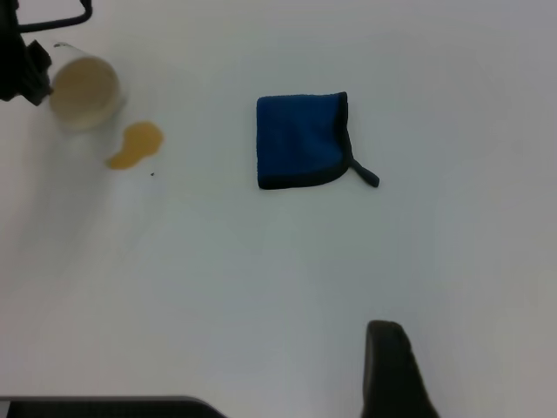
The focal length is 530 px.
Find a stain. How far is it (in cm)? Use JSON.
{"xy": [137, 144], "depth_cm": 62.0}
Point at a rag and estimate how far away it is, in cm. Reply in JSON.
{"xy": [300, 140], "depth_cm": 59.6}
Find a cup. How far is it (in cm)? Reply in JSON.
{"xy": [83, 87], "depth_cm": 63.2}
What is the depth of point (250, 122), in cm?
62.7
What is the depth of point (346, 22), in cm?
70.7
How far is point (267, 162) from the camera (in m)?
0.582
